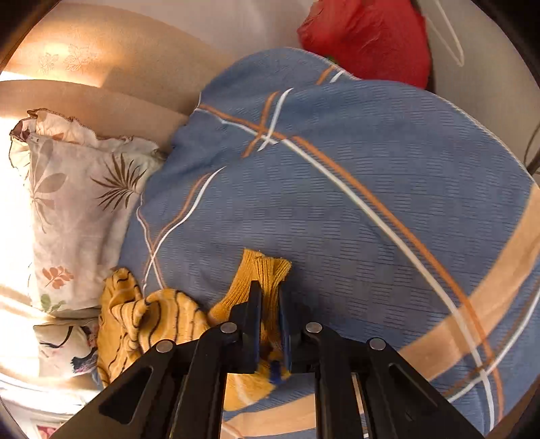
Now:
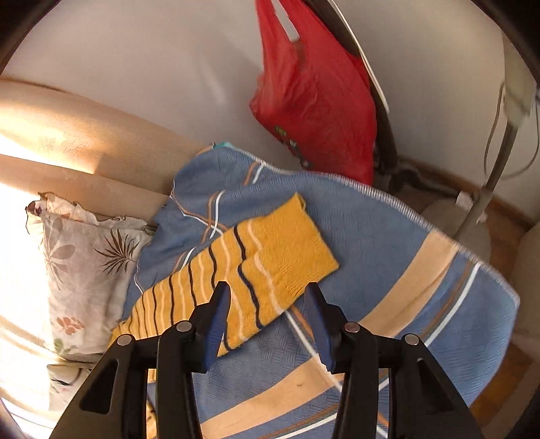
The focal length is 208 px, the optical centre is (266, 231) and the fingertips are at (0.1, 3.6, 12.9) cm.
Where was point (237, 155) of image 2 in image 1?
[304, 56]
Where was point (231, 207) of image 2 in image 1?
[302, 109]
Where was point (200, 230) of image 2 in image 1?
[243, 142]
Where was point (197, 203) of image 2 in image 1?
[247, 105]
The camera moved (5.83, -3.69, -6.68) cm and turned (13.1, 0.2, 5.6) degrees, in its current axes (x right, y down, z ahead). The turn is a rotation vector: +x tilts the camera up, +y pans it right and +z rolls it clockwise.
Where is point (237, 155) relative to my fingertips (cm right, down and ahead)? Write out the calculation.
Same point in image 1: (304, 56)
Lens distortion: too large to triangulate
Depth ≈ 23.8 cm
Right of the camera ≈ -3.6 cm
Down from the camera ≈ -9.2 cm
Offset = (right, down, depth) - fingertips = (-3.6, -9.2, 23.8) - (0.1, 3.6, 12.9) = (-3.7, -12.8, 10.9) cm
Would the fingertips close on that exact spot? no
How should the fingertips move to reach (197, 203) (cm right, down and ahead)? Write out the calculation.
Same point in image 1: (247, 105)
Lens distortion: noticeable, but triangulation still works here
With the camera's turn undone = (247, 105) rotated by (-13.1, -0.2, -5.6) degrees = (239, 165)
Shift in x = 239 - 197 = 42 px
Pixels from centre = 239 - 266 = -27 px
Depth = (focal length × move right - pixels from centre × move ahead) / shift = (208 × 5.83 - (-27) × (-6.68)) / 42 = (1212.64 - 180.36) / 42 = 1032.28 / 42 = 24.6 cm
Right of the camera ≈ -8.6 cm
Down from the camera ≈ -3.6 cm
Offset = (right, down, depth) - fingertips = (-8.6, -3.6, 24.6) - (0.1, 3.6, 12.9) = (-8.7, -7.2, 11.7) cm
Would the fingertips close on that exact spot? no
